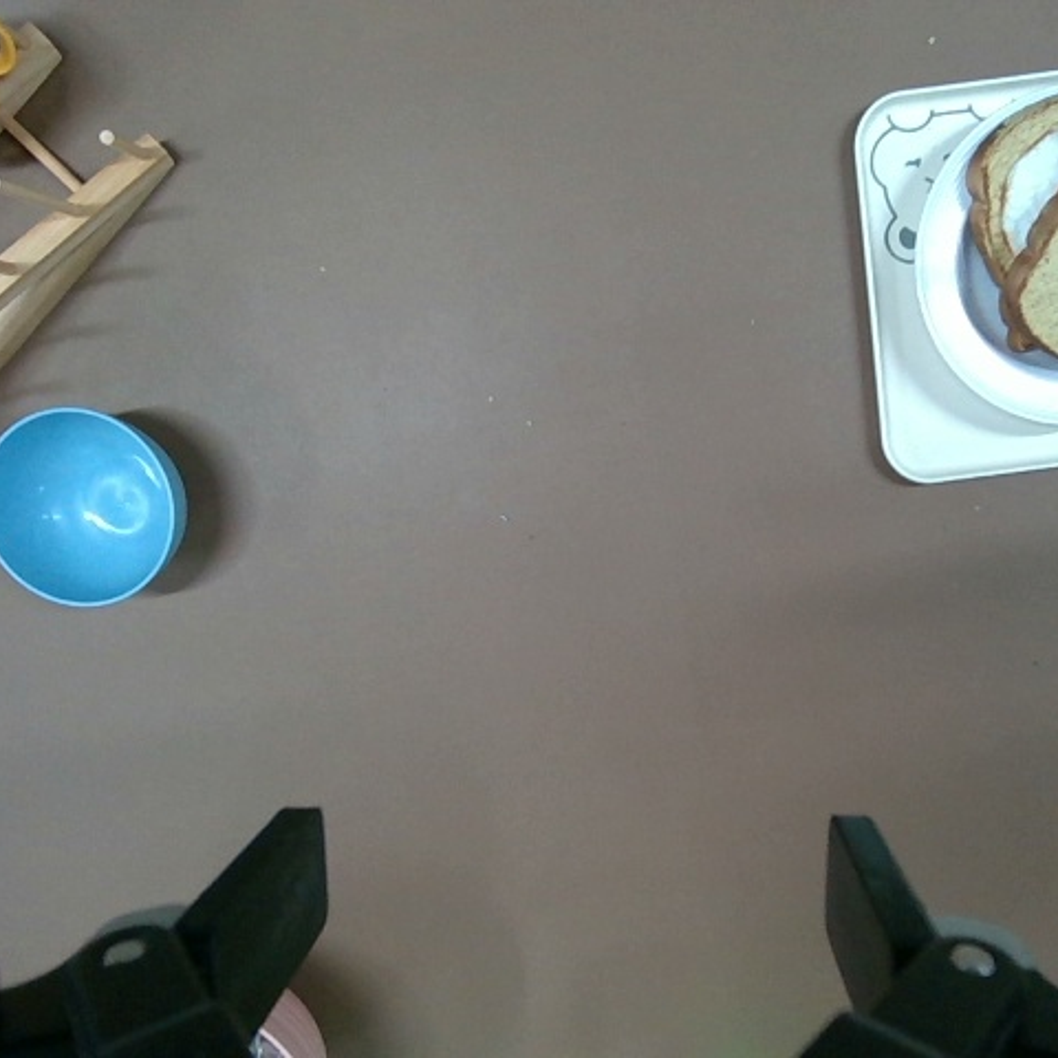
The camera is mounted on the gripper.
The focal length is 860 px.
the round blue bowl at (76, 503) camera depth: 24.3 inches
width of the round blue bowl at (76, 503): 5.4 inches
